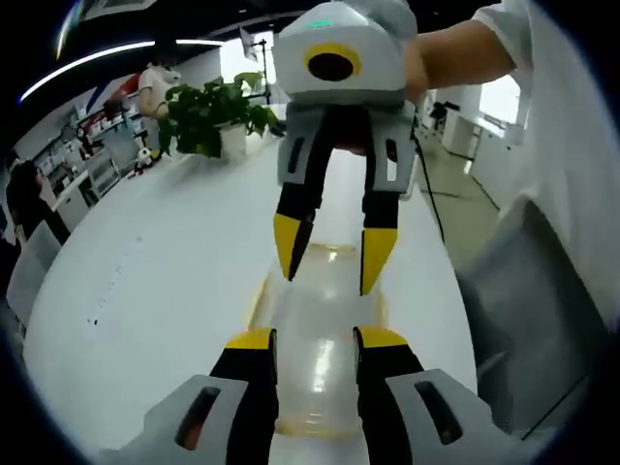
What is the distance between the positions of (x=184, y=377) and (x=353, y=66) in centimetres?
31.7

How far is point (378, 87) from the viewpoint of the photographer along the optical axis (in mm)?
90

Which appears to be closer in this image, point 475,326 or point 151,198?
point 475,326

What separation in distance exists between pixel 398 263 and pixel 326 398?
209mm

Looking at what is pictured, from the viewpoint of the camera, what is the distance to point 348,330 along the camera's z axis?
0.22 metres

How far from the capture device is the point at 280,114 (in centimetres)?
103.7

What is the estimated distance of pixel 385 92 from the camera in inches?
3.68

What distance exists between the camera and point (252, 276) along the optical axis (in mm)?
274

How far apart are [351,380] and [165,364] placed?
0.745ft

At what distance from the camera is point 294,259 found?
5.70 inches

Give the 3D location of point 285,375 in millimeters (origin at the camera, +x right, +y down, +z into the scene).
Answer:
(-31, 150, 179)

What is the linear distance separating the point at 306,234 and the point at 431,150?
12.123ft

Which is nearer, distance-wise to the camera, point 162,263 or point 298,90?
point 298,90

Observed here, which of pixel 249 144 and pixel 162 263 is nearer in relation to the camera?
pixel 162 263

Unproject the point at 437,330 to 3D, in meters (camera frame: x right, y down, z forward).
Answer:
(0.155, 0.123, 0.205)

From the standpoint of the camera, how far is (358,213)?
1.217 ft

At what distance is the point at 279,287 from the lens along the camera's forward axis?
0.26m
